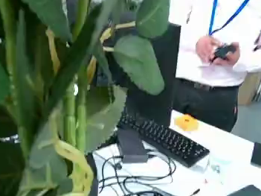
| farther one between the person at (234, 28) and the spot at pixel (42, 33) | The person at (234, 28) |
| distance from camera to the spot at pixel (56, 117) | 83 mm |
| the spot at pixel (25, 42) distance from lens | 78 mm |
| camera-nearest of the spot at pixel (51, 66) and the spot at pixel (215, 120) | The spot at pixel (51, 66) |
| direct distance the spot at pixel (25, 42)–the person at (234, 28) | 1201 mm |
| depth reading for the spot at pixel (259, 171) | 1008 mm |
